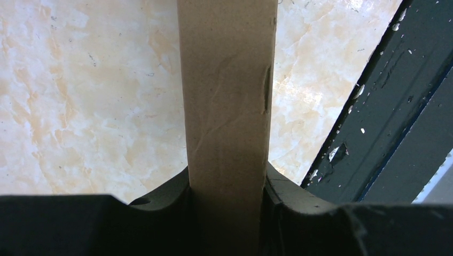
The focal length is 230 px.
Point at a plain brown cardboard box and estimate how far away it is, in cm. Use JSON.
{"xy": [227, 28], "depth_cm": 6.8}
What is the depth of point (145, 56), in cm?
19.9
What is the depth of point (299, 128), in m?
0.224
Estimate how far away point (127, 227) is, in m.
0.044
